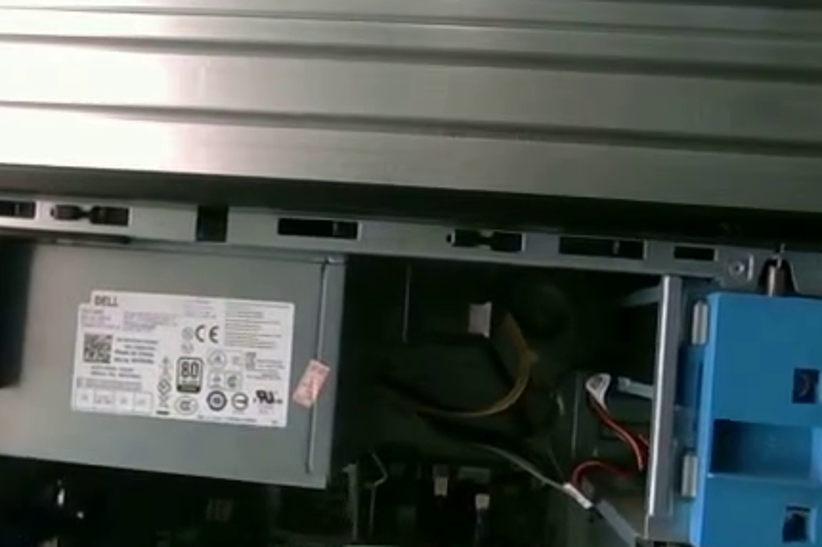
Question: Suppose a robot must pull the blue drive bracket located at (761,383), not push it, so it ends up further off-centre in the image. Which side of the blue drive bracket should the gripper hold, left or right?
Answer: Right

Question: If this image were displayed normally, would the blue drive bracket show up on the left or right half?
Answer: Right

